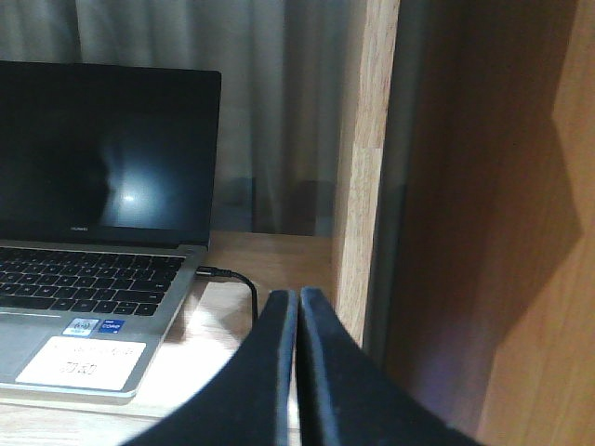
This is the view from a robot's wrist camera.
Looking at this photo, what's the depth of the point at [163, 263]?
19.6 inches

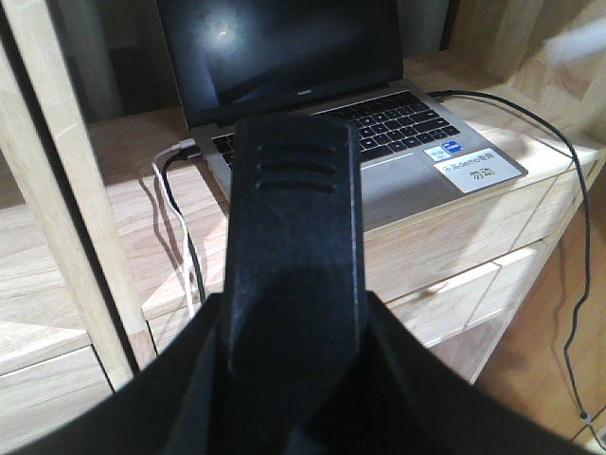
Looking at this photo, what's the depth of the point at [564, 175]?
22.1 inches

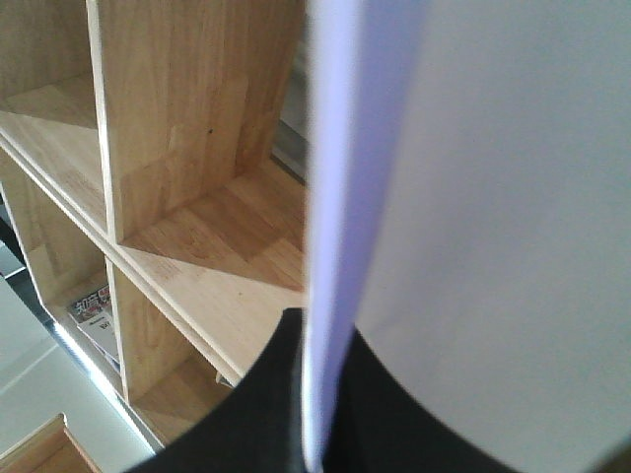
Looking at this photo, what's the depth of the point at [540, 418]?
12.7 inches

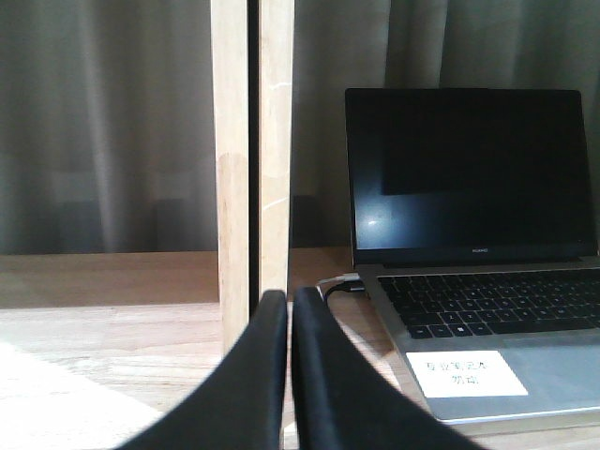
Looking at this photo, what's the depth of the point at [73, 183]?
24.5 inches

